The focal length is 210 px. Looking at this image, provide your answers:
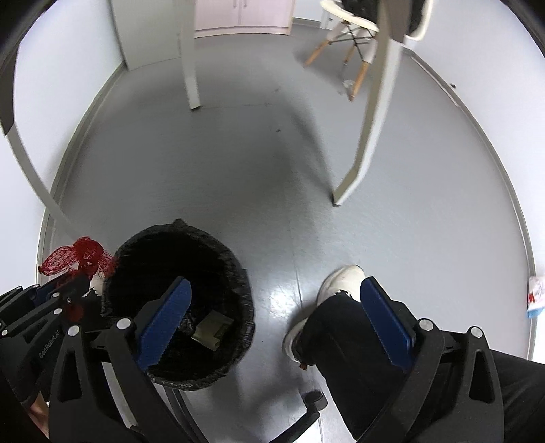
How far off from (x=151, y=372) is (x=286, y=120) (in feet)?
2.767

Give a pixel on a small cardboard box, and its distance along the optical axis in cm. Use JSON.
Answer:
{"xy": [213, 329], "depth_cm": 40.3}

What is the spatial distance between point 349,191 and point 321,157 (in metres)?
0.214

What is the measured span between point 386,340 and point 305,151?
68.6 centimetres

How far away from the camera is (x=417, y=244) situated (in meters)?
0.619

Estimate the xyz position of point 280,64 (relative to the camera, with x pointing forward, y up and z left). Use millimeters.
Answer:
(917, 863, -13)

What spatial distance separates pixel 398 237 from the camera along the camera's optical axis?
618mm

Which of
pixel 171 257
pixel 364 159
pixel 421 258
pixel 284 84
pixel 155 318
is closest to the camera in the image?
pixel 155 318

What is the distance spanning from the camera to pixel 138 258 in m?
0.303

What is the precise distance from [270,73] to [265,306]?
1036mm

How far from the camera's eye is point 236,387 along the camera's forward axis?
408mm

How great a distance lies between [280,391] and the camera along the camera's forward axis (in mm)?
418

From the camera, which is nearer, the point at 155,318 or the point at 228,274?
the point at 155,318

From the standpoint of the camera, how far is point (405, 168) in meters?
0.737

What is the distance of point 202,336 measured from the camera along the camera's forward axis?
370 mm

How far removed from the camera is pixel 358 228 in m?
0.610

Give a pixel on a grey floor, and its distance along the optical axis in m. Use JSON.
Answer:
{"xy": [273, 153], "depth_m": 0.672}

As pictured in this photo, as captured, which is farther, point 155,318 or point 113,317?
point 113,317

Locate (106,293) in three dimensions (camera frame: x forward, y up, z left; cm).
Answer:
(23.8, -11.6, 27.8)
